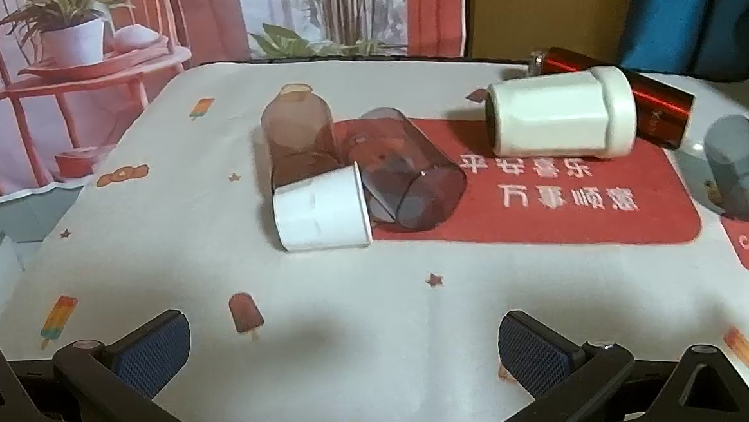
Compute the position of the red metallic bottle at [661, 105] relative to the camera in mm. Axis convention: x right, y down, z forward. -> (334, -101, 420)
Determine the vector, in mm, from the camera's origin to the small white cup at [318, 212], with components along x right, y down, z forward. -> (-19, 9, 345)
